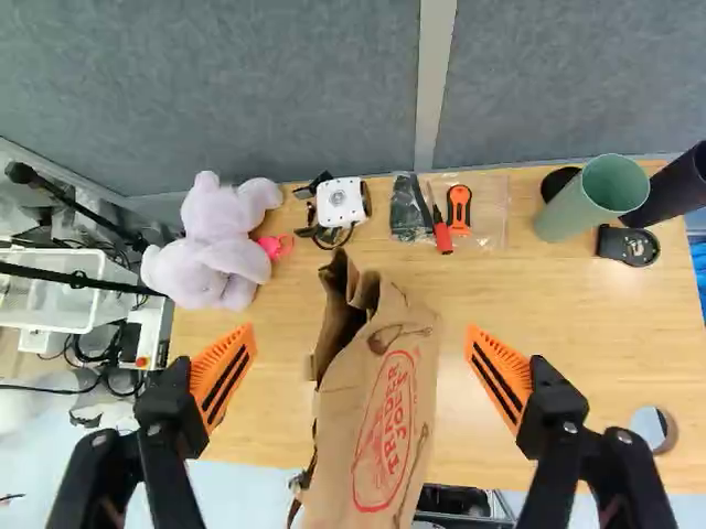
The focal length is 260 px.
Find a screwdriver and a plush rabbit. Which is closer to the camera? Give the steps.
Screwdriver: at (445, 247), depth ≈ 52.0 cm
Plush rabbit: at (214, 267), depth ≈ 43.9 cm
Comparison: 43.9 < 52.0
Closer to the camera: plush rabbit
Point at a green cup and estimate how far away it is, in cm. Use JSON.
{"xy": [611, 186], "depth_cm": 40.2}
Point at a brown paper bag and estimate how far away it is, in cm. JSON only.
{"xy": [376, 353], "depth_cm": 28.3}
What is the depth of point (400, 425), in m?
0.380
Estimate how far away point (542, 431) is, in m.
0.107
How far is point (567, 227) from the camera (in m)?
0.441
